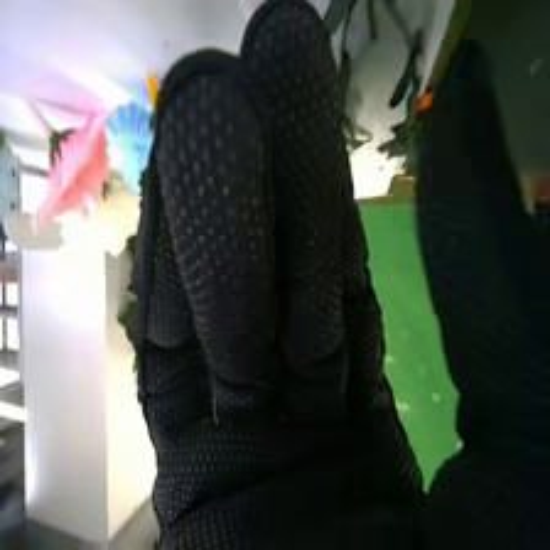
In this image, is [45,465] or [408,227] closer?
[408,227]

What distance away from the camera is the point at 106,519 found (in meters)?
2.59

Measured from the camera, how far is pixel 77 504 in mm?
2637

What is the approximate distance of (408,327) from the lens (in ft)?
3.64

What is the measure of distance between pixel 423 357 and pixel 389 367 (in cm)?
13.2

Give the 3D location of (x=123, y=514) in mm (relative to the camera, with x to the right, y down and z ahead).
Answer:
(-1562, 1380, 2795)

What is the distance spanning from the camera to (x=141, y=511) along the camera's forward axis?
3.02 meters

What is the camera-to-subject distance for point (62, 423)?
2.65 metres

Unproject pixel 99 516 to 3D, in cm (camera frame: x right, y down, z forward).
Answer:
(-168.6, 129.8, 259.9)

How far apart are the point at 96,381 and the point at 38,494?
0.96 meters

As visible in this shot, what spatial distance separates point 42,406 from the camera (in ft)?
8.82

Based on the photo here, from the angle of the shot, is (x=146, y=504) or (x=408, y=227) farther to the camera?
(x=146, y=504)

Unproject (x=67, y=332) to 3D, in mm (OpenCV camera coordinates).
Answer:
(-2000, 319, 2615)

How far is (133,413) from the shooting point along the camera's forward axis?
2.87 meters

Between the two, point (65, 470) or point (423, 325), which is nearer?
point (423, 325)

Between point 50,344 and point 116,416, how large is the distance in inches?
29.35

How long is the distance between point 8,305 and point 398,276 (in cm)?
446.4

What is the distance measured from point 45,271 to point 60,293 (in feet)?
0.67

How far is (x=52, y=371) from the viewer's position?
2.65 m

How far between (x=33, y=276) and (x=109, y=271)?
0.81 metres

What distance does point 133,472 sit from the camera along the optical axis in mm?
2907
